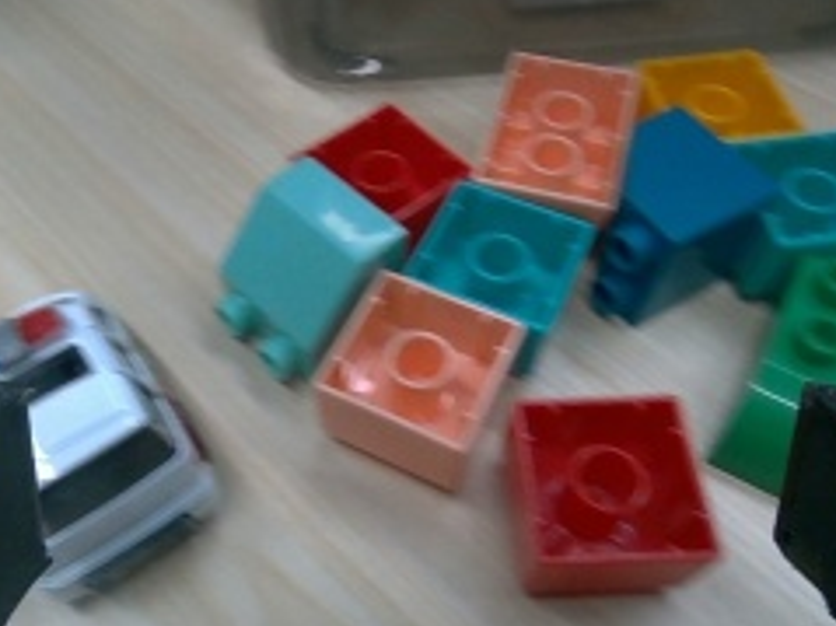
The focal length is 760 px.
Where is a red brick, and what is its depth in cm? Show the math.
Pixel: (613, 494)
Endpoints: (606, 399), (615, 592)
Size in pixels = sqrt((615 - 606)**2 + (592 - 399)**2) = 193 px
Physical size ~ 3.5 cm
Depth = focal length * physical size / size in pixels = 760 * 3.5 / 193 = 13.8 cm
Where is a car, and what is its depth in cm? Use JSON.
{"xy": [96, 442], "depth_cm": 12.8}
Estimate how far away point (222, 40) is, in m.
0.244
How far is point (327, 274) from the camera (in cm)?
15.8
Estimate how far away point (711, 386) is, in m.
0.171
